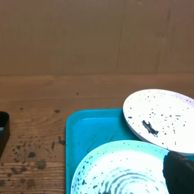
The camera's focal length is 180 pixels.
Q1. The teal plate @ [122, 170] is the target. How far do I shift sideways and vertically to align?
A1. 2.7 inches right; 5.9 inches down.

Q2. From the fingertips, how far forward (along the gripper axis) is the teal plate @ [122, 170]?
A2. 4.9 inches.

